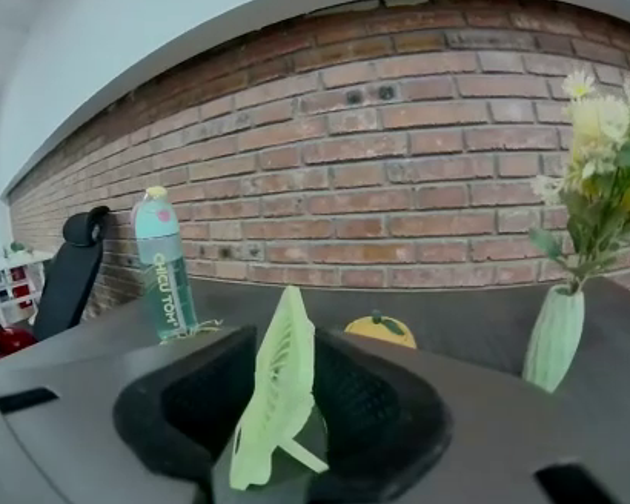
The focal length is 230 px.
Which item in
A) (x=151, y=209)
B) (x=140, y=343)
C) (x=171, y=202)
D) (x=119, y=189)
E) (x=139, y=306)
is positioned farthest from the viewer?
(x=119, y=189)

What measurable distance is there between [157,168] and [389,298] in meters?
0.79

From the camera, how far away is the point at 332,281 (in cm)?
57.4

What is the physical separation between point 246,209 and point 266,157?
147 mm

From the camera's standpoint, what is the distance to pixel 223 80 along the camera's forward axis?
0.50m

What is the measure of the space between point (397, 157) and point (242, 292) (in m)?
0.50

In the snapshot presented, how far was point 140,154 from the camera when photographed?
0.64m

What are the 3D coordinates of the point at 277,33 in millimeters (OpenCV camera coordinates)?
(-82, -557, 434)

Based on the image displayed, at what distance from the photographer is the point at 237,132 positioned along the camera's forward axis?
0.54 meters

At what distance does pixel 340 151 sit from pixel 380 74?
0.20 m

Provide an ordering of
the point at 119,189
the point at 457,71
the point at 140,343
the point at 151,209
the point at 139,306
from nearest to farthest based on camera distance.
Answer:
the point at 151,209, the point at 140,343, the point at 457,71, the point at 139,306, the point at 119,189

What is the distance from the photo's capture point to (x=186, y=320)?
14.64 inches

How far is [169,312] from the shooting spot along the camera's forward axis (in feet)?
1.14

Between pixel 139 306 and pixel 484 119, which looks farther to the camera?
pixel 139 306

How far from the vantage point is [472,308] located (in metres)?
0.42

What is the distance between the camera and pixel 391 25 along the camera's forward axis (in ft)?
1.24

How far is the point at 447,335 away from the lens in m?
0.35

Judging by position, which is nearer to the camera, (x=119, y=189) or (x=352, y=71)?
(x=352, y=71)

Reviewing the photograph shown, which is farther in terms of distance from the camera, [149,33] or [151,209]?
[149,33]

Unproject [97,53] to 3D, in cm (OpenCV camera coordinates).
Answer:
(-77.9, -70.1, 43.0)

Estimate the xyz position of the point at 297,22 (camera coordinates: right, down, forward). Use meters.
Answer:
(-0.028, -0.572, 0.415)

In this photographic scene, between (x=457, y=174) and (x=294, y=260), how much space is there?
0.42 metres

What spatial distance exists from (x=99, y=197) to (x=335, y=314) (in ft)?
3.61
